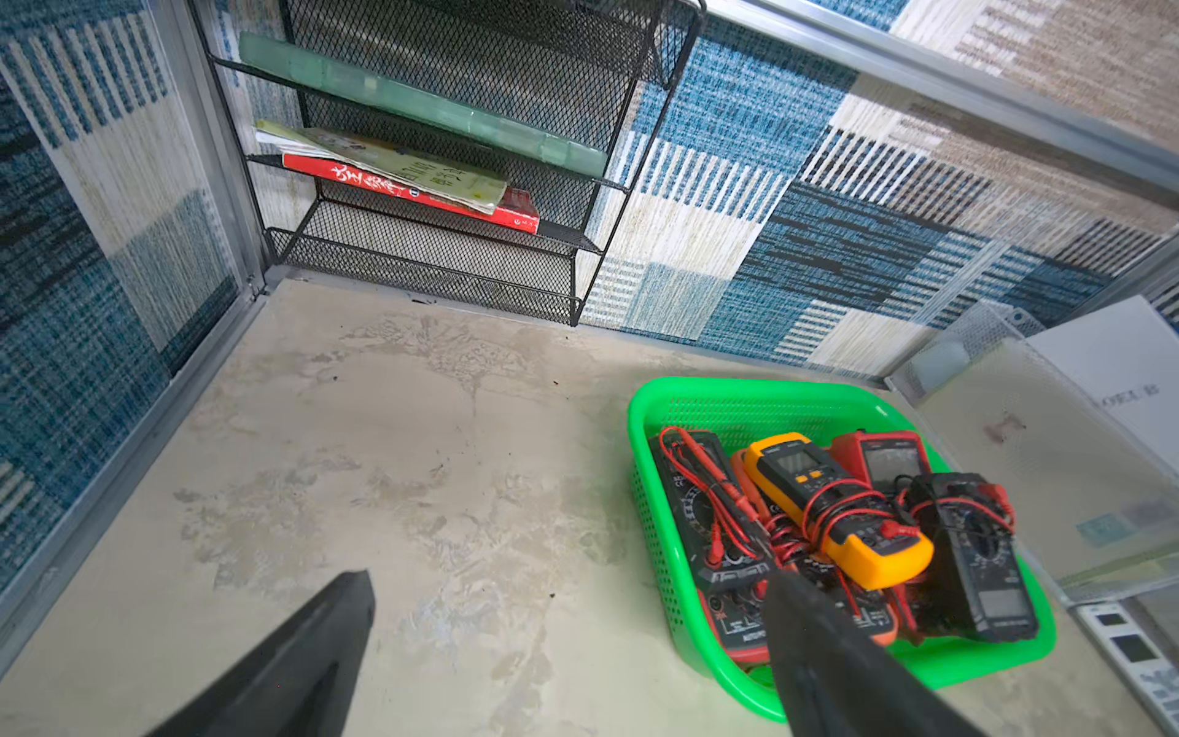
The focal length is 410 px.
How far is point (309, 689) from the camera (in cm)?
7.2
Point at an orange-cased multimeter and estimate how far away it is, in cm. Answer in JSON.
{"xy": [882, 551], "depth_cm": 30.1}
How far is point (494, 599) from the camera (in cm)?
34.6
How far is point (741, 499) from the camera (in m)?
0.337
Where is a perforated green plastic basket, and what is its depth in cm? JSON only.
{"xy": [747, 410], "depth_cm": 46.9}
